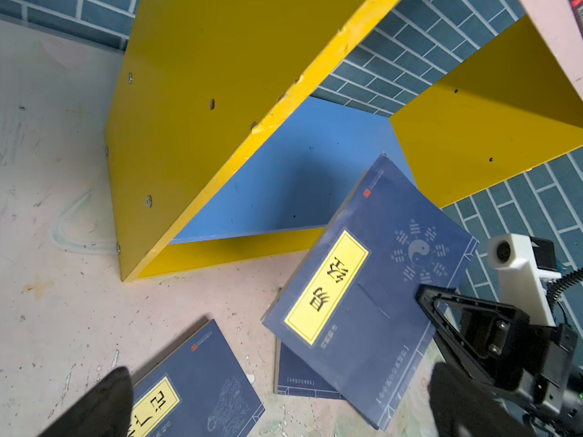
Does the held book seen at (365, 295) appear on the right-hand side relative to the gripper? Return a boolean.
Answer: True
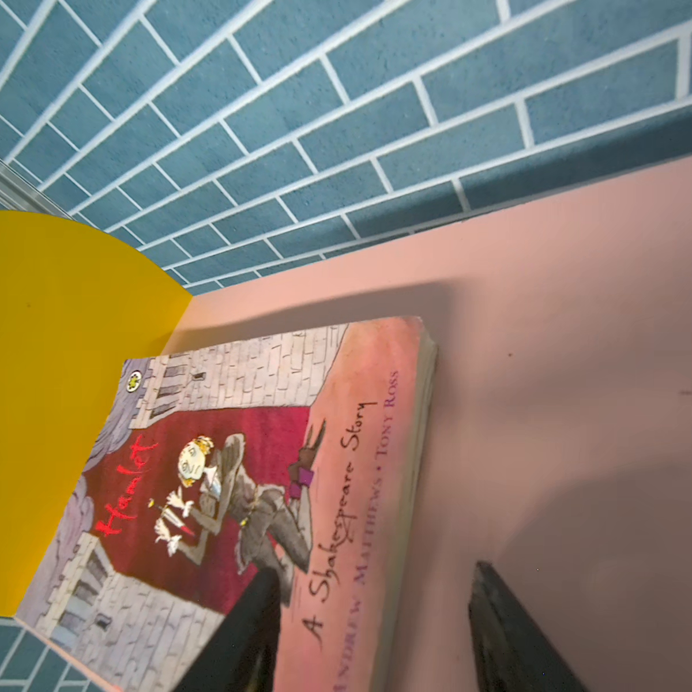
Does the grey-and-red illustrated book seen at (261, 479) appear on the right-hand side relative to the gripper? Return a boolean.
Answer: False
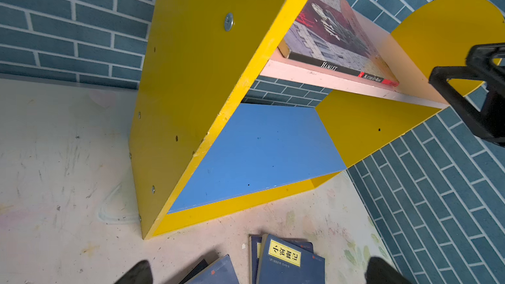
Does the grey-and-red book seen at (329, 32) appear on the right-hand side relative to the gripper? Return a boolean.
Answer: True
